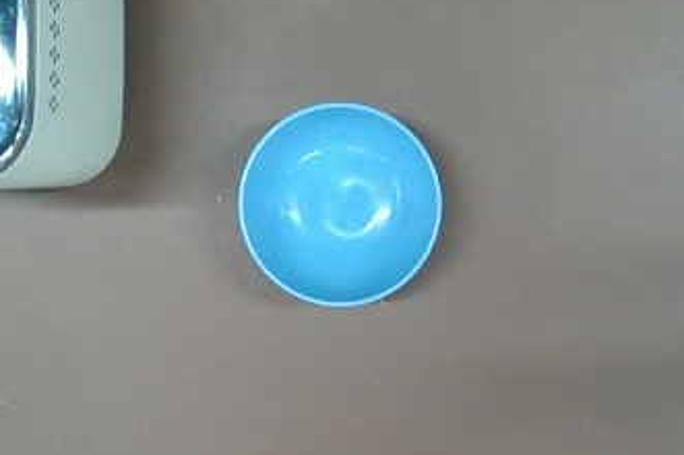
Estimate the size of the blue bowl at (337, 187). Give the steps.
Actual size ≈ 13.6 cm
Edges: (340, 104), (340, 305)
Size in pixels = 305 - 104 = 201 px
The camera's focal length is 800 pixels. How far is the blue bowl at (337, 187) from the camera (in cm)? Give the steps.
Depth = focal length · actual size / size in pixels = 800 · 13.6 / 201 = 54.1 cm
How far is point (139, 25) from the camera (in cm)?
56.8
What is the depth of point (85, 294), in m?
0.596
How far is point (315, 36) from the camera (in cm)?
57.0
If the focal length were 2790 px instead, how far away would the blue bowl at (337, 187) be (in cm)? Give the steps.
Depth = focal length · actual size / size in pixels = 2790 · 13.6 / 201 = 188.8 cm
